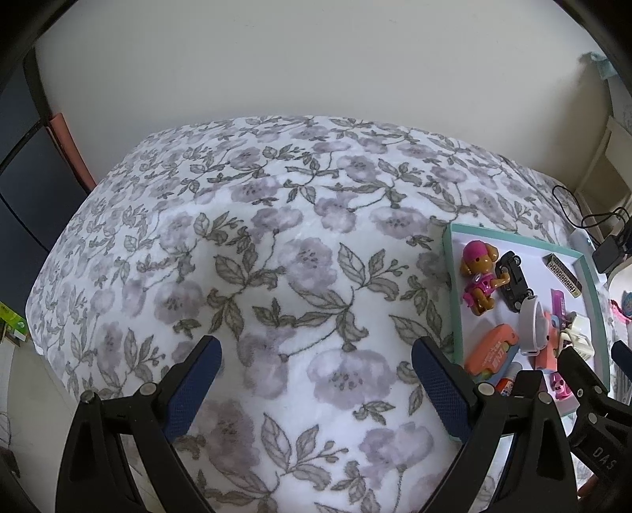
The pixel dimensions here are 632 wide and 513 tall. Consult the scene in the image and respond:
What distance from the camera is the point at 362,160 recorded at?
1.189ft

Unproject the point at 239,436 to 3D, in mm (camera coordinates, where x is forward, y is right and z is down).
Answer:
(175, -68, 149)

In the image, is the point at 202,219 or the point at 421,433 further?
the point at 202,219

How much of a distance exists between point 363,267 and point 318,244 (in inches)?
2.35

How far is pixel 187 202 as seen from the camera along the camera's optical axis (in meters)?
0.343

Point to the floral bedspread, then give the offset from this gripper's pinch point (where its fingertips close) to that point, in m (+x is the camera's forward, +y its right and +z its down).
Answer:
(253, 253), offset (0.149, -0.072, -0.056)

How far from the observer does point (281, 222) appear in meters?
0.302

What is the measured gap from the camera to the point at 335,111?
46.1 cm

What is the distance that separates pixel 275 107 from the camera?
486mm

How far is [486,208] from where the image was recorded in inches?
11.63

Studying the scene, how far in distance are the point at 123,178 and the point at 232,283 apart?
50.6 centimetres

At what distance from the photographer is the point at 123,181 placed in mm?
435

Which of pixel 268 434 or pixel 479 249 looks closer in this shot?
pixel 268 434

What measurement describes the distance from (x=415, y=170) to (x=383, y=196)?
9.6 cm

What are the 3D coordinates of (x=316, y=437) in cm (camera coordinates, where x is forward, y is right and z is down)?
(17.4, 0.1, 14.3)

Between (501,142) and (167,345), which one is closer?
(167,345)

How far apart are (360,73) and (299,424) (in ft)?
1.933

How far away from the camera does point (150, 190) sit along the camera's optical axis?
15.14 inches
